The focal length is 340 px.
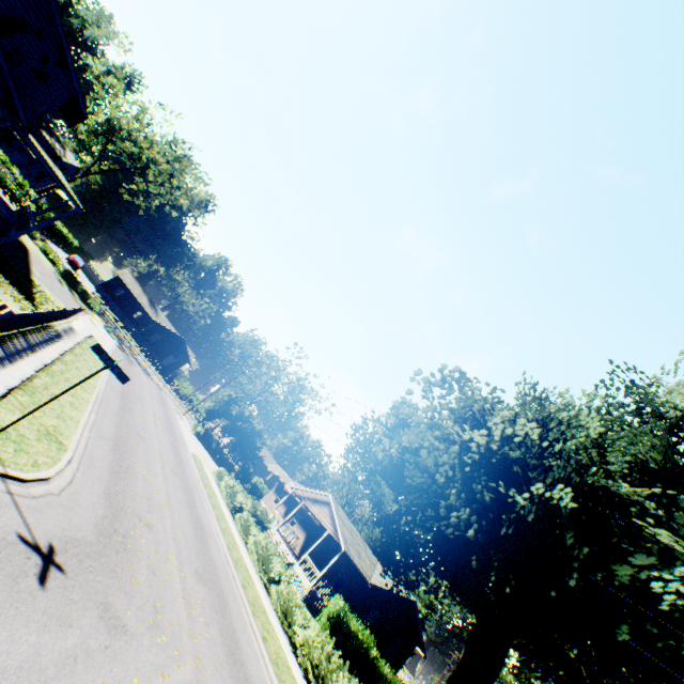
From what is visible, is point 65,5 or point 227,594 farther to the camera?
point 65,5

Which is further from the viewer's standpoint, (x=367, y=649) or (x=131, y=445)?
(x=367, y=649)

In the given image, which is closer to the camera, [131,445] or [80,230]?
[131,445]

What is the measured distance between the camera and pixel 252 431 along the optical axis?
4375 centimetres

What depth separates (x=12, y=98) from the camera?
1252 cm

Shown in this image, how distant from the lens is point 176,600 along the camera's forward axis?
8.59 meters

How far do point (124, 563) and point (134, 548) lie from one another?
0.93 meters

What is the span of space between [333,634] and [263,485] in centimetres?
2427

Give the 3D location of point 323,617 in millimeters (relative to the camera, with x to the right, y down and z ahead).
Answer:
(-1257, 18495, 22984)

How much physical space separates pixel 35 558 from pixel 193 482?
16.3 m

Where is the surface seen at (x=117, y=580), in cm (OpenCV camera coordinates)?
(-457, 485, 695)

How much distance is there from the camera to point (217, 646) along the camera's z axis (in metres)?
8.84

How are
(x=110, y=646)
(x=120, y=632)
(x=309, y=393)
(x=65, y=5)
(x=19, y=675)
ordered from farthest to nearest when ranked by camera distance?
(x=65, y=5) > (x=309, y=393) > (x=120, y=632) > (x=110, y=646) > (x=19, y=675)

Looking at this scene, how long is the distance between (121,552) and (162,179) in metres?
53.7

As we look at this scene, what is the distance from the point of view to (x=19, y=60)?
18625mm

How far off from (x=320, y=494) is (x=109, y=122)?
2107 inches

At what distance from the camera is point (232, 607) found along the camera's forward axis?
11.7m

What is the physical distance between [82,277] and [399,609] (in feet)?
201

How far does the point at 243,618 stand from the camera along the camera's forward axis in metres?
12.0

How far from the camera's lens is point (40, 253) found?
29.8 meters

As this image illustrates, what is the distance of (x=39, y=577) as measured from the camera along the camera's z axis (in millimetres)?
5246

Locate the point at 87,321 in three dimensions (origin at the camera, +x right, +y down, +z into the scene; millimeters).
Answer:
(-19972, -1633, 26797)

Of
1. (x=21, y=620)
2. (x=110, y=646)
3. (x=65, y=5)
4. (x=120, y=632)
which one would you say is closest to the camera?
(x=21, y=620)
